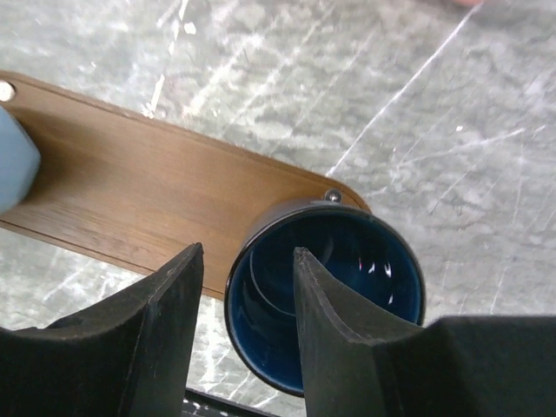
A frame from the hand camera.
Query: Let me know how far beyond the point at (95, 307) the point at (432, 80) sits along the viewing direction. In inches, please.
Result: 7.3 inches
Query: Let me know how far beyond the point at (20, 188) the point at (84, 39) sits along the viewing direction. In inches, please.
Result: 1.6 inches
Query: How far does the camera sit from the point at (254, 207)? In inches, please.
Result: 9.8 inches
